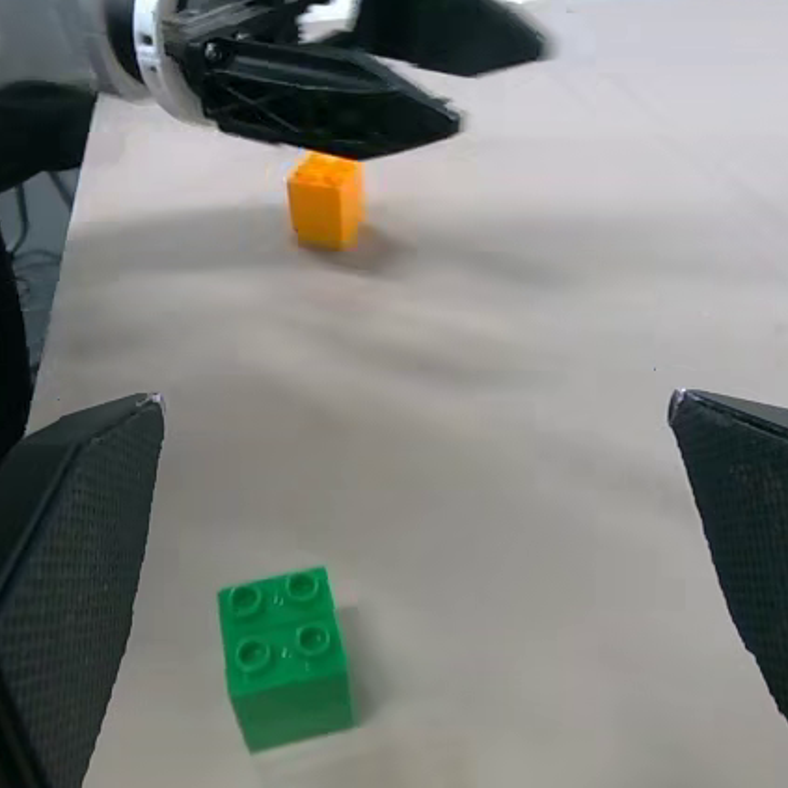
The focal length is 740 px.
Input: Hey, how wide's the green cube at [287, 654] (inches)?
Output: ~1.2 in
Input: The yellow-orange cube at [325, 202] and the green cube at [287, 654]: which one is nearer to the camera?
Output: The green cube
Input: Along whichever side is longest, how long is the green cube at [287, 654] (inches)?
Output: ~1.7 in
